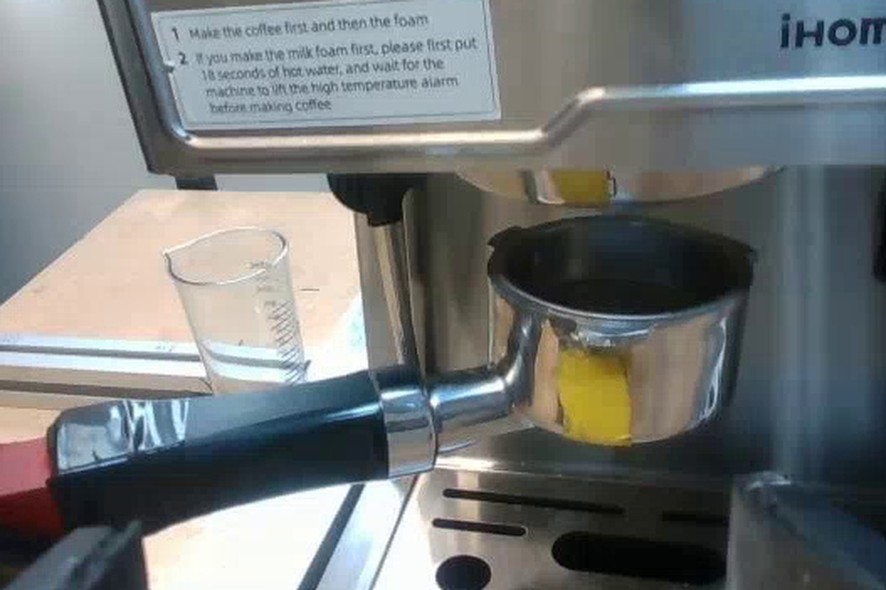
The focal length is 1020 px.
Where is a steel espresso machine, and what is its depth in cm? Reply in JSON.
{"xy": [614, 145], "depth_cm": 19.9}
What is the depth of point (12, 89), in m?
1.24
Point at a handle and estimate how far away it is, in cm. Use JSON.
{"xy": [158, 464], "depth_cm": 21.8}
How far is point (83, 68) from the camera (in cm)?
121.3
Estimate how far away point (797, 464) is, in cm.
35.6
